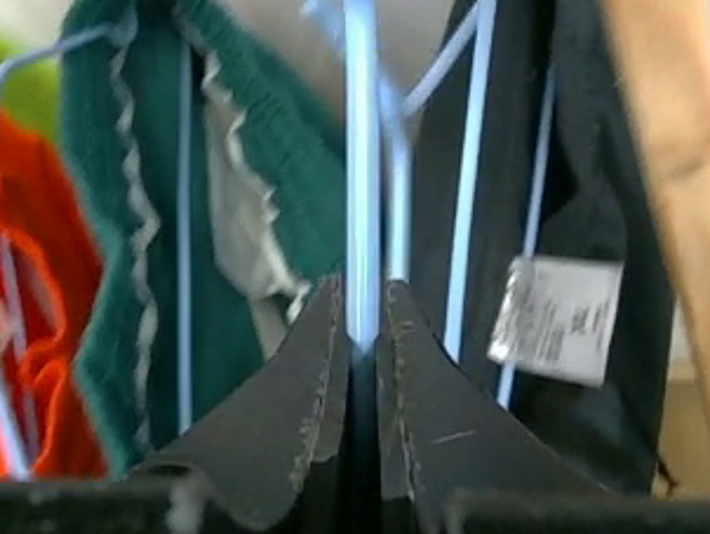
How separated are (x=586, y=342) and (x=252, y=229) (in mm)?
194

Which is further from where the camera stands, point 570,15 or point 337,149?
point 337,149

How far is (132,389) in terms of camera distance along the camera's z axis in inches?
12.37

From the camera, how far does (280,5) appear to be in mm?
503

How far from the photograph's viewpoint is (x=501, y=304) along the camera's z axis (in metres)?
0.289

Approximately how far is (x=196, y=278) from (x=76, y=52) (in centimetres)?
10.4

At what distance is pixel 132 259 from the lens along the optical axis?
342mm

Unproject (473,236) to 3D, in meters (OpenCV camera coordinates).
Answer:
(0.039, -0.011, 0.286)

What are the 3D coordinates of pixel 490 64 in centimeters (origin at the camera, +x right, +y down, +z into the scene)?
(4.6, -6.8, 29.4)

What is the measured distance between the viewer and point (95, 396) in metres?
0.286

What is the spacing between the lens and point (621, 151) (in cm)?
31.7

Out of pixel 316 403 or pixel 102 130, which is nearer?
pixel 316 403

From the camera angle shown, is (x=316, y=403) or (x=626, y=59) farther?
(x=626, y=59)

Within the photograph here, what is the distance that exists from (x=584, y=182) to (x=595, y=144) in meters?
0.015

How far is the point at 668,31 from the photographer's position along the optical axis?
162 mm

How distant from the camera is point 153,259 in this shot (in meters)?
0.367

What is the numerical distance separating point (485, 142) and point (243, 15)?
26.4 centimetres

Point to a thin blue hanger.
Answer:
(351,92)
